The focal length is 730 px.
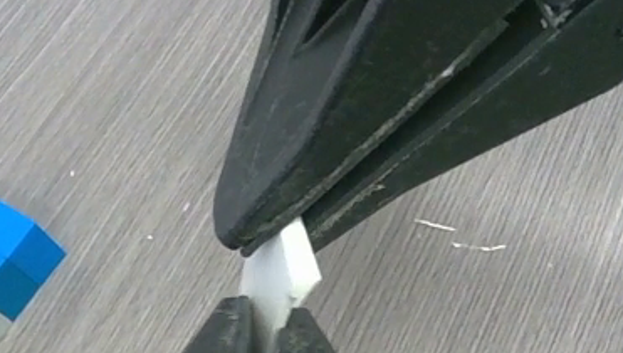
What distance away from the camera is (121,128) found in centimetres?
36.0

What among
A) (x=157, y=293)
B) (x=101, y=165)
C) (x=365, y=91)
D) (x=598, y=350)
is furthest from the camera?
(x=101, y=165)

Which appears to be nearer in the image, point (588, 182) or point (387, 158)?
point (387, 158)

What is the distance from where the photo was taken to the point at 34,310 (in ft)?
1.030

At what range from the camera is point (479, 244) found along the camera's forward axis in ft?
0.993

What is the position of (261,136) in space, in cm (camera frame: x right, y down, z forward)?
(-0.9, -0.7, 13.1)

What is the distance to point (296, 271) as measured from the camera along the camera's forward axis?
0.124 m

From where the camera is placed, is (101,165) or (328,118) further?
(101,165)

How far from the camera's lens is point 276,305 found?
5.11 inches

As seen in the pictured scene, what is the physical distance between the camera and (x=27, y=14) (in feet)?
1.356

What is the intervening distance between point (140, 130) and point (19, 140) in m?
0.066

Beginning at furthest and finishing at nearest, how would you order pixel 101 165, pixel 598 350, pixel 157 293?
pixel 101 165 > pixel 157 293 > pixel 598 350

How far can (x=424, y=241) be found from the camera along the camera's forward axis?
12.08 inches

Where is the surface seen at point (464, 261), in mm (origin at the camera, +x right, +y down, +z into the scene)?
(62, 35, 300)

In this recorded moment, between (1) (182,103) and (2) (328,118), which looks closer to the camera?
(2) (328,118)

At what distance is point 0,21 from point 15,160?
10.1 centimetres

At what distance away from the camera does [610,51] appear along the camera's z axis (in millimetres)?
112

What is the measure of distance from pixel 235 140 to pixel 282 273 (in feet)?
0.093

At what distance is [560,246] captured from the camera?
0.297 metres

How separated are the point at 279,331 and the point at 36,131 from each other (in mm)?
280

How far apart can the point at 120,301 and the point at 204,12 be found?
0.545ft

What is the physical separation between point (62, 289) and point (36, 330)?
0.069 ft

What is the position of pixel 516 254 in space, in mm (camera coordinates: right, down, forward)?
(83, 32, 298)
